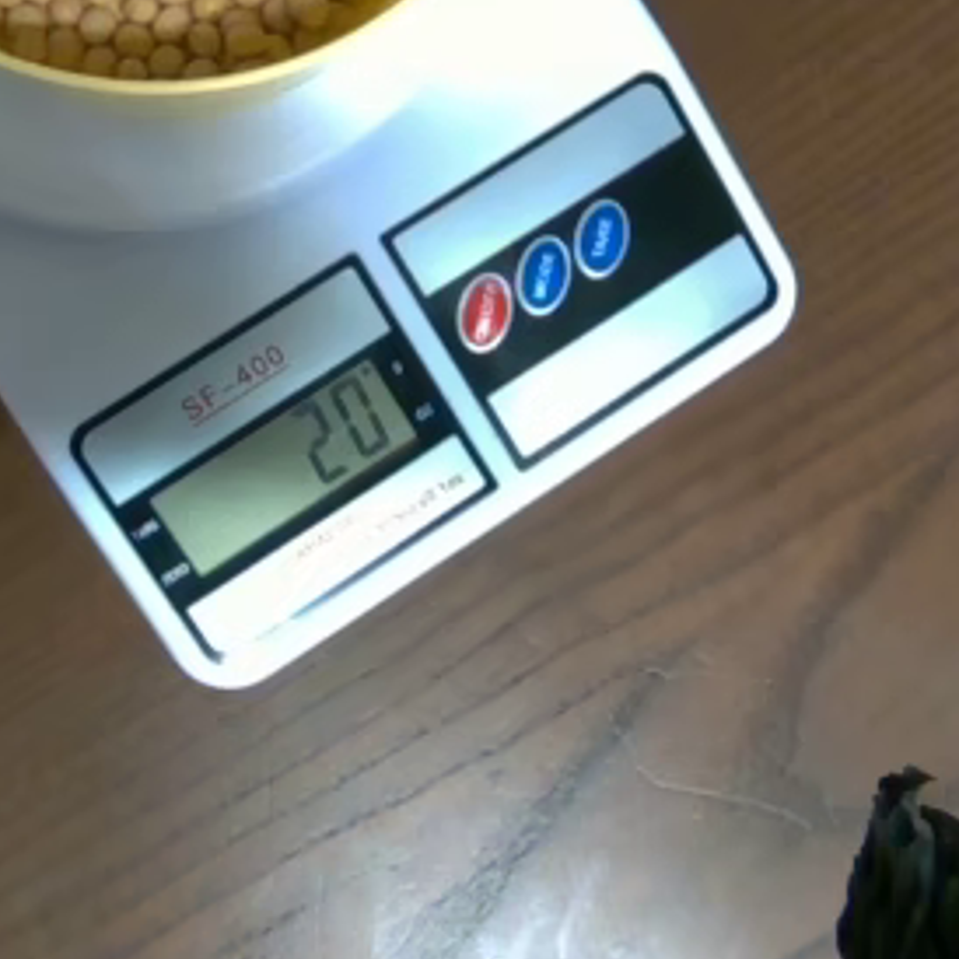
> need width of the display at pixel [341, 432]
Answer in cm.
1.8 cm
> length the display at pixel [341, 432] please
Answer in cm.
5.1 cm
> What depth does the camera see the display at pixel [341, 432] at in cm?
22.7 cm
